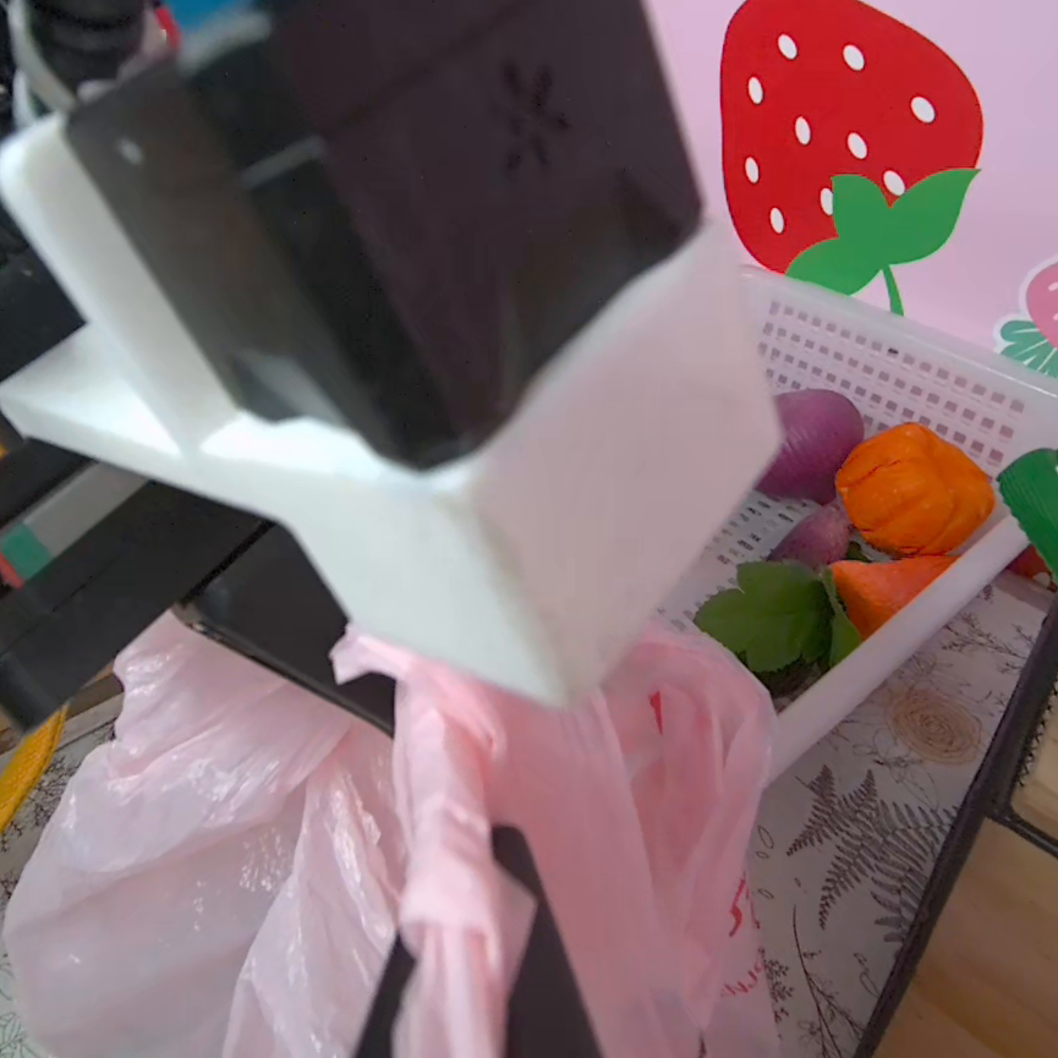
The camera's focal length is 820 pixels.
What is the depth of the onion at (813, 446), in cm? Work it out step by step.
Real size ≈ 6.2 cm
Edges: (802, 498), (826, 391)
Size in pixels = √((826 − 802)² + (498 − 391)²) = 110 px
Distance = focal length × real size ÷ size in pixels = 820 × 6.2 ÷ 110 = 46.2 cm
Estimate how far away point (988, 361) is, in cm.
46.7
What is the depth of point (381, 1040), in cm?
6.4
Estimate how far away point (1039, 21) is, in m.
0.408
